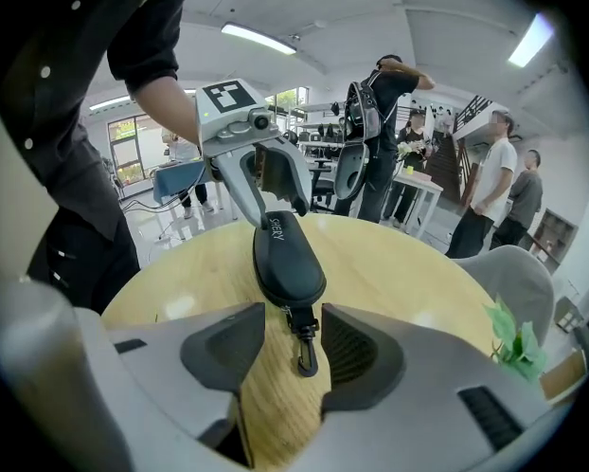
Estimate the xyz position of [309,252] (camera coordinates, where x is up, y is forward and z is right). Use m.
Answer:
(-0.018, 0.155, 0.016)

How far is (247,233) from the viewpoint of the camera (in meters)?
0.26

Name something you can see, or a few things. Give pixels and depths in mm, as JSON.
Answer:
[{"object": "case", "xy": [287, 263], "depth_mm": 139}]

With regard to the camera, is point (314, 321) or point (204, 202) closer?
point (314, 321)

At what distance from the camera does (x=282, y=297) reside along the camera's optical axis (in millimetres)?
122

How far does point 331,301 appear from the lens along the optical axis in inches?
5.89

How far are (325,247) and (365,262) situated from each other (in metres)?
0.07

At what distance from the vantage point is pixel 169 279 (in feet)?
0.51

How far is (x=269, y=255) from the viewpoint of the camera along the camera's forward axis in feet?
0.48

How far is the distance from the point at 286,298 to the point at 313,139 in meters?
3.67

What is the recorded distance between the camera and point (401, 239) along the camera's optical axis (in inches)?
10.58

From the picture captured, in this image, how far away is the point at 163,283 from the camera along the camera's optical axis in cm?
14.6

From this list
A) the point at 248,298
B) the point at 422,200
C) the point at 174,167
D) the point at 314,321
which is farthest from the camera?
the point at 422,200

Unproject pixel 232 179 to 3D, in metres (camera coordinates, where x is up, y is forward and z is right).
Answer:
(0.060, 0.139, -0.066)

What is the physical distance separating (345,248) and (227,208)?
227.9cm

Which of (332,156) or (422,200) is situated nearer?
(422,200)

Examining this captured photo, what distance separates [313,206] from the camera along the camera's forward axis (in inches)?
78.45

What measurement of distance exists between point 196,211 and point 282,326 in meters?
2.51
